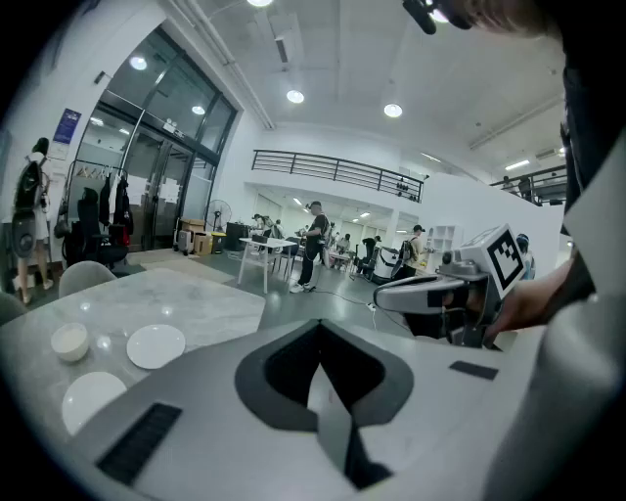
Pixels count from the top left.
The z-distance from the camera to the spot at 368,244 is 447.9 centimeters.
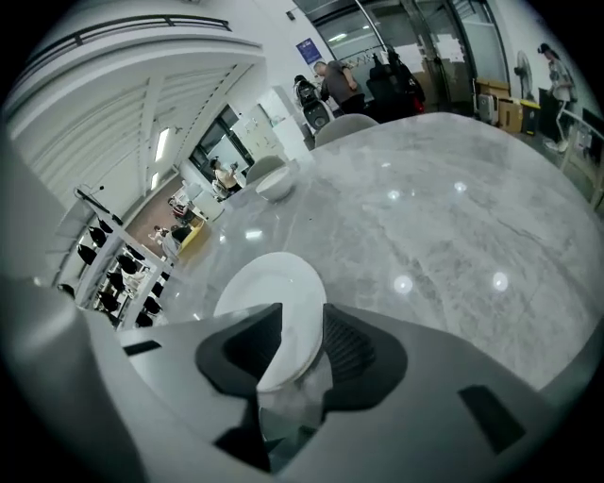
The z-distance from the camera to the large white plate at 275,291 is 15.8 centimeters.
